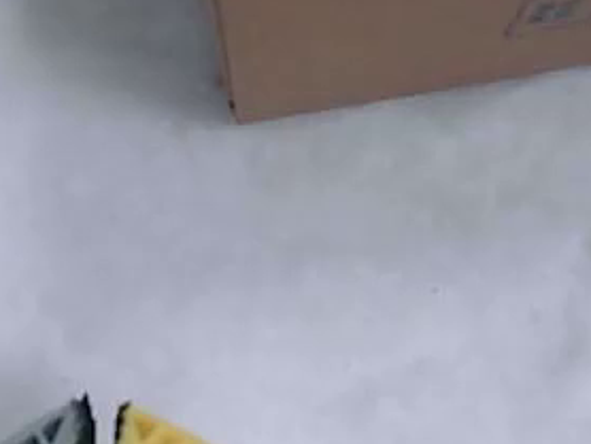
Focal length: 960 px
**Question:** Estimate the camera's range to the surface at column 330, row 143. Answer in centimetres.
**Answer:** 18.1 cm

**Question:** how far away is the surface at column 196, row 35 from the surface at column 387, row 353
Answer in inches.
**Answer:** 2.8 in

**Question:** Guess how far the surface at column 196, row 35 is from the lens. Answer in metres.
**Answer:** 0.185 m

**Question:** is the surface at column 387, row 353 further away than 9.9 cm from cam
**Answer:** Yes

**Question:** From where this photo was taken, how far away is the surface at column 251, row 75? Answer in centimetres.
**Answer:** 16.5 cm

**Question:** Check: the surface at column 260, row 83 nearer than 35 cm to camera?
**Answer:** Yes

